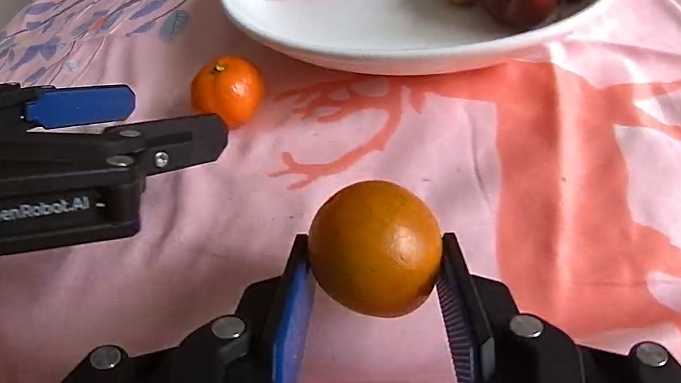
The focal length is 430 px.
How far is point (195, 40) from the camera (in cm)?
26.5
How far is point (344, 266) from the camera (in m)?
0.102
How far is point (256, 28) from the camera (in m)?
0.195
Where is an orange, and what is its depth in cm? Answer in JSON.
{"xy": [376, 248], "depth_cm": 10.1}
